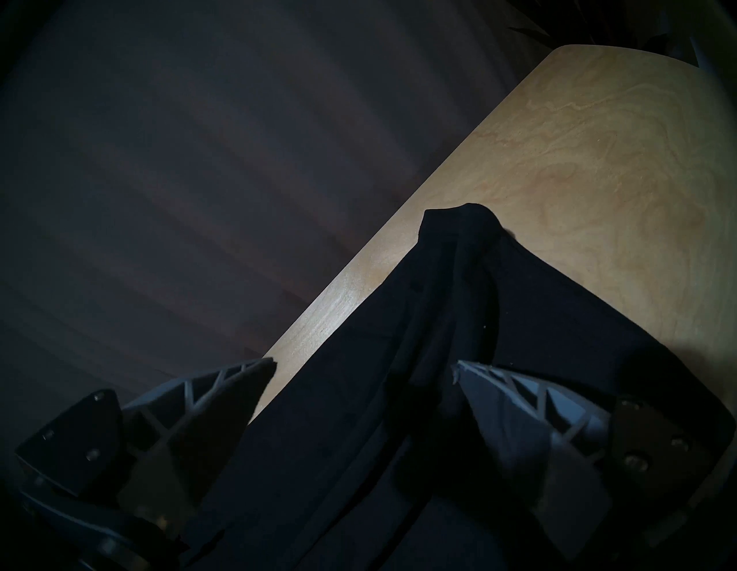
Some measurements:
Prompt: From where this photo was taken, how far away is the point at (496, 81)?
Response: ~75.3 centimeters

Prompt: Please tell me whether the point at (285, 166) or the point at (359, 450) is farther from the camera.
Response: The point at (285, 166)

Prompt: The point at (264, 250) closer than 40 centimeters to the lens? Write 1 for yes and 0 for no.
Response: 0

